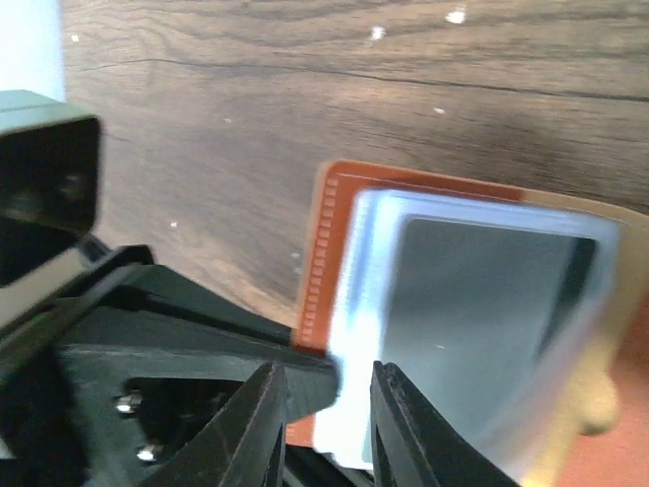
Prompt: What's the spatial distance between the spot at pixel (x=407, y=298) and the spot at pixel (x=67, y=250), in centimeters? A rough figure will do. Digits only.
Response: 10

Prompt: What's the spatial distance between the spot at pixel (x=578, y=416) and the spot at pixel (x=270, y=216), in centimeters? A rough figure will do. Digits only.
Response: 16

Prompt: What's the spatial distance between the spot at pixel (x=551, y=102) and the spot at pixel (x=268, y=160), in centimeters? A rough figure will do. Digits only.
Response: 14

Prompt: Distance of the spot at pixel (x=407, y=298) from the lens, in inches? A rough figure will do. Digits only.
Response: 4

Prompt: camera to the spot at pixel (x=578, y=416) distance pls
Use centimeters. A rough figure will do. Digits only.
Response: 12

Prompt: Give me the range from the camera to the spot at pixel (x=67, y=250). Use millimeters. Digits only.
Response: 120

